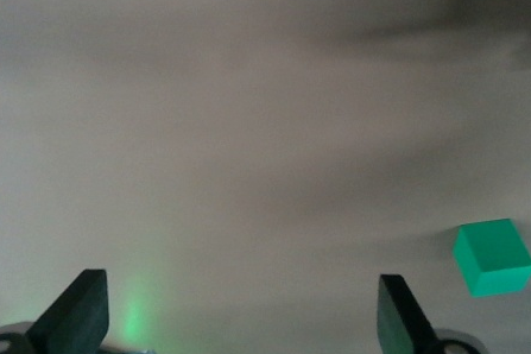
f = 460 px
1. tool tip to the green cube, distance please
(Unit: inches) Digits only.
12.9
